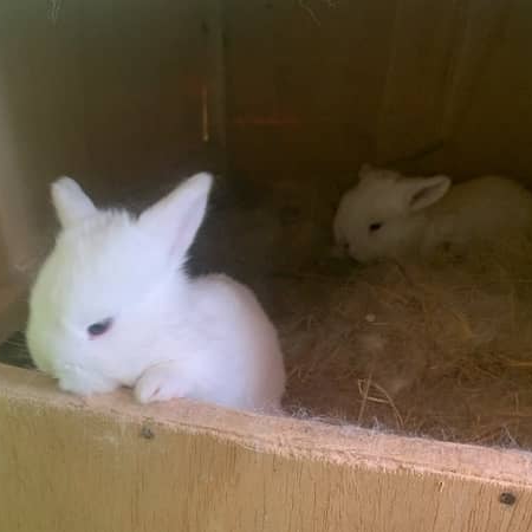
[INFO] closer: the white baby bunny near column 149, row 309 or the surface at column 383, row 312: white baby bunny near column 149, row 309
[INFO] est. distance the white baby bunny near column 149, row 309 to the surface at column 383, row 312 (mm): 185
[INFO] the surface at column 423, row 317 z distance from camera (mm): 597
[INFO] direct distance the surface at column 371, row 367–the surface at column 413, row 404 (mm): 37
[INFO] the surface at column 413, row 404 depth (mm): 537
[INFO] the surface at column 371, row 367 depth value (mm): 567
